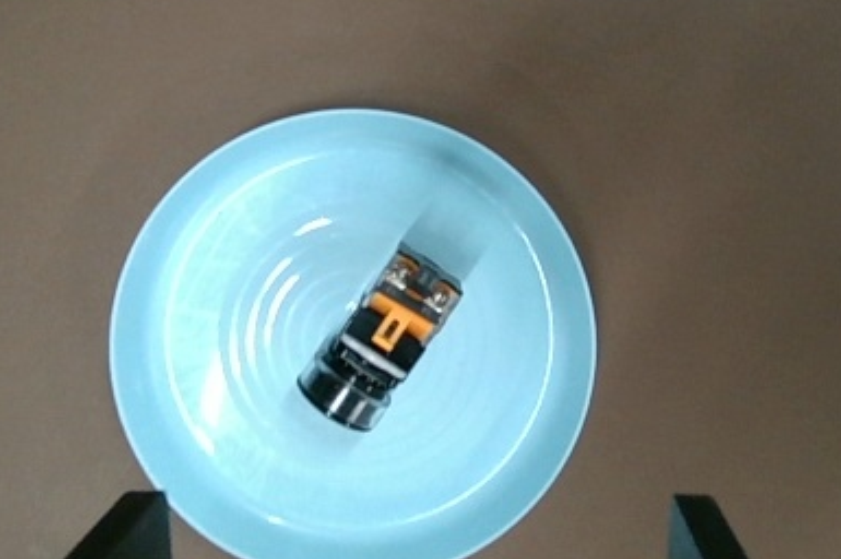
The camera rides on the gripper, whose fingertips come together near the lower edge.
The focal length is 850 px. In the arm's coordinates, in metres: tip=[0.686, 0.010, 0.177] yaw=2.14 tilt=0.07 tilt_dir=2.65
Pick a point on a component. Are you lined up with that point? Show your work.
Component: pixel (368, 359)
Where the gripper would land: (423, 352)
Gap right in the image ~ -0.019 m
Gap up in the image ~ 0.005 m
Image right, in the arm's axes = (cos(yaw), sin(yaw)) = (cos(2.14), sin(2.14)) = (-0.539, 0.842)
Image up, in the arm's axes = (-sin(yaw), cos(yaw)) = (-0.842, -0.539)
Move = gap right * image right + gap up * image up = -0.019 * (-0.539, 0.842) + 0.005 * (-0.842, -0.539) = (0.006, -0.019) m
Goal = tip + move = (0.686, 0.010) + (0.006, -0.019) = (0.692, -0.009) m
Distance to move = sqrt(0.006**2 + (-0.019)**2) = 0.01992 m
Lined up (within 0.02 m)? 0.01992 < 0.02, so yes
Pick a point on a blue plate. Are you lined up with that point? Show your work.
Blue plate: pixel (261, 250)
Where the gripper would land: (423, 352)
Gap right in the image ~ -0.062 m
Gap up in the image ~ 0.043 m
Image right, in the arm's axes = (cos(yaw), sin(yaw)) = (cos(2.14), sin(2.14)) = (-0.539, 0.842)
Image up, in the arm's axes = (-sin(yaw), cos(yaw)) = (-0.842, -0.539)
Move = gap right * image right + gap up * image up = -0.062 * (-0.539, 0.842) + 0.043 * (-0.842, -0.539) = (-0.003, -0.075) m
Goal = tip + move = (0.686, 0.010) + (-0.003, -0.075) = (0.683, -0.065) m
Distance to move = sqrt((-0.003)**2 + (-0.075)**2) = 0.075 m
Lined up (within 0.02 m)? 0.075 >= 0.02, so no
